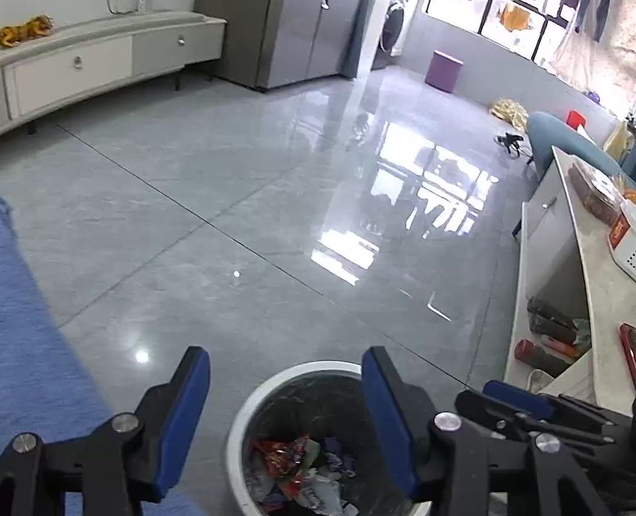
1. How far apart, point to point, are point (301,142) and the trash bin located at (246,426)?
That's roughly 128.5 cm.
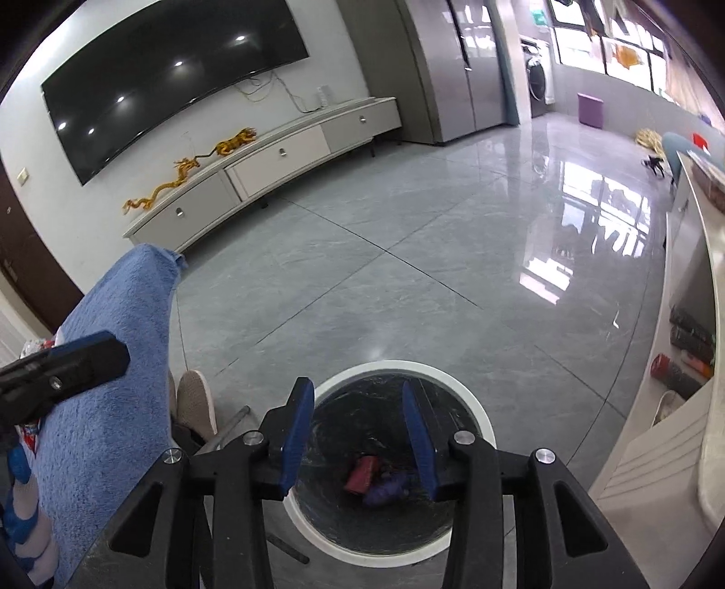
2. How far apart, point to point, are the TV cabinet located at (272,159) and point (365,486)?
That's roughly 153.1 cm.
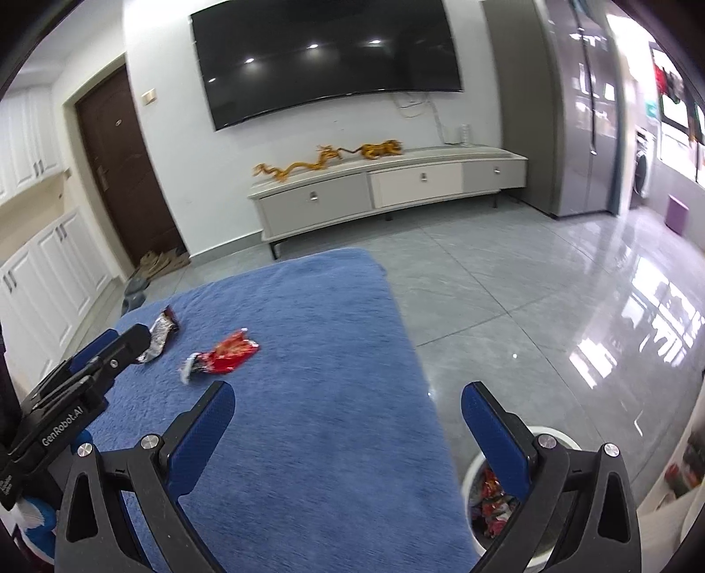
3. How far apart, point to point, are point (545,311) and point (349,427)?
That's roughly 101.0 cm.
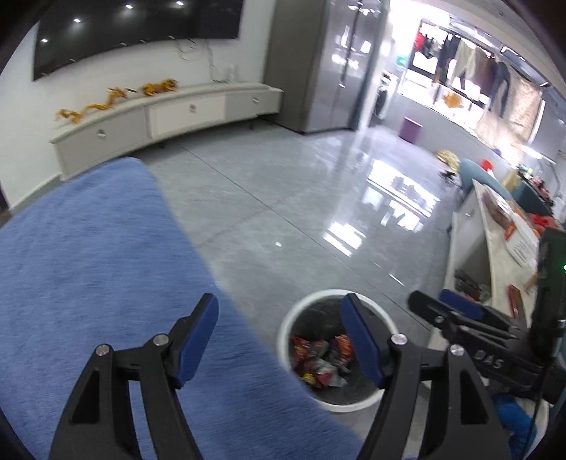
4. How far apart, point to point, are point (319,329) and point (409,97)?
That's roughly 399.7 cm.
